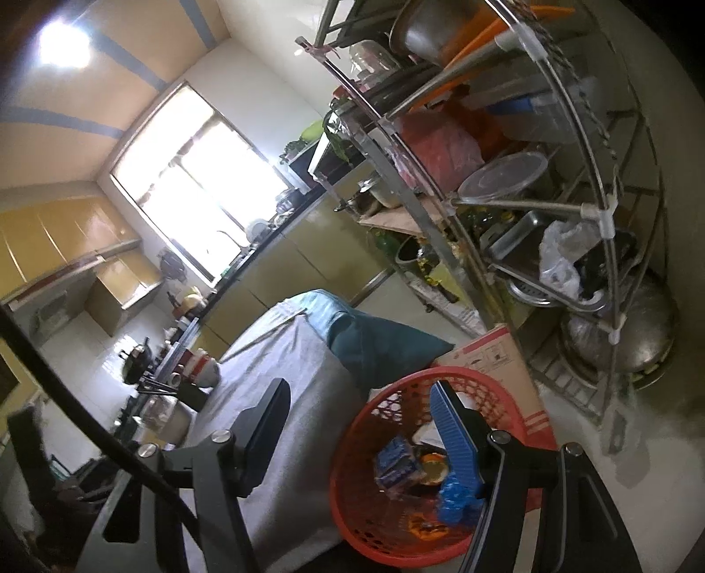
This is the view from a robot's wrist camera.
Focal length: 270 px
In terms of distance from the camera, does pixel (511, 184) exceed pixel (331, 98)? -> no
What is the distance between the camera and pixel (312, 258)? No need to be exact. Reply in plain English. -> Along the camera's viewing axis, pixel (312, 258) is 1.7 m out.
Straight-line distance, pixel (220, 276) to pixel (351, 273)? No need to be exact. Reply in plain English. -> The straight-line distance between pixel (220, 276) and pixel (351, 273) is 1.3 m.
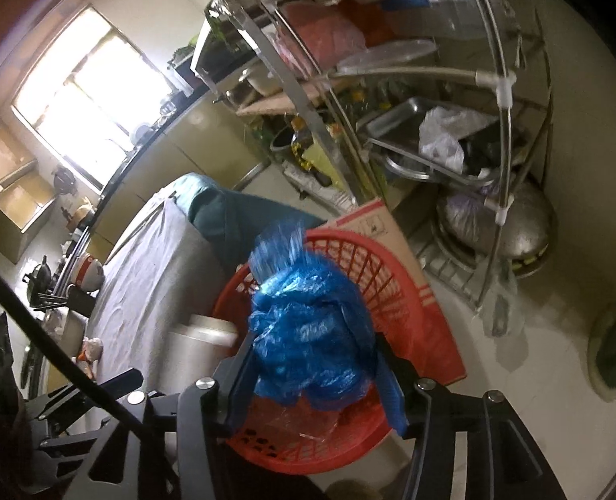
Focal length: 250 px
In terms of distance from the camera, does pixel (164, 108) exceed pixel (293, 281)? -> yes
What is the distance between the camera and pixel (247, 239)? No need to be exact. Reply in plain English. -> Along the camera's viewing axis, pixel (247, 239) is 0.4 m out.
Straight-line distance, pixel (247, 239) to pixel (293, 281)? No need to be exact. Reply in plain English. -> The straight-line distance between pixel (247, 239) and pixel (293, 281) is 0.3 m.
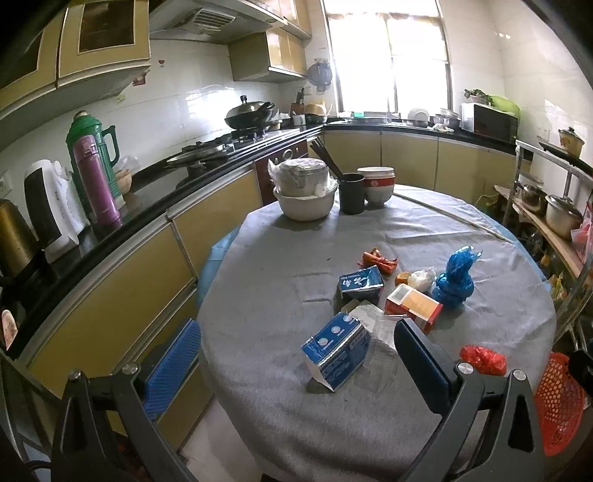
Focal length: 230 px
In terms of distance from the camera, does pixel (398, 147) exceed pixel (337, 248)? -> yes
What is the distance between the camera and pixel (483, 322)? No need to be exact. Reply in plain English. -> Along the camera's viewing axis, pixel (483, 322) is 0.3 m out.
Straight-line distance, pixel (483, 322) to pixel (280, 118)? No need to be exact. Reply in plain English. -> The straight-line distance between pixel (483, 322) and pixel (280, 118) is 1.9 m.
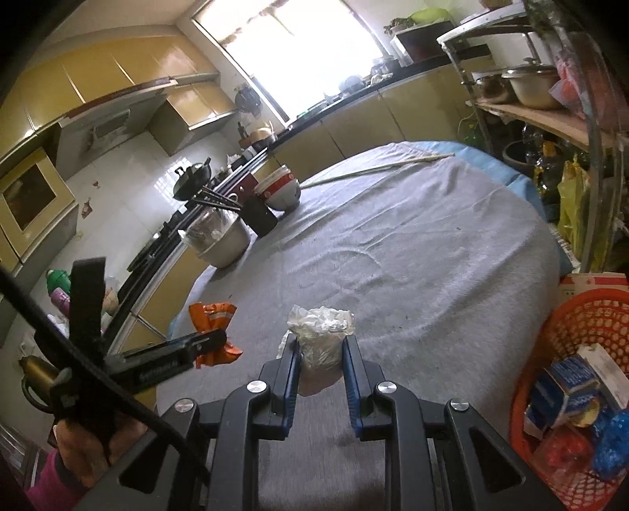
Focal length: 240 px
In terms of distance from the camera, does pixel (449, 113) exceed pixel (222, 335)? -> yes
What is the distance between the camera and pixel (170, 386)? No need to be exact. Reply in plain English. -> Along the camera's viewing axis, pixel (170, 386) is 0.4 m out.
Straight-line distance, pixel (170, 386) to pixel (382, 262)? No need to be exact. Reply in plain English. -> The straight-line distance between pixel (170, 386) and pixel (382, 262) is 0.5 m.
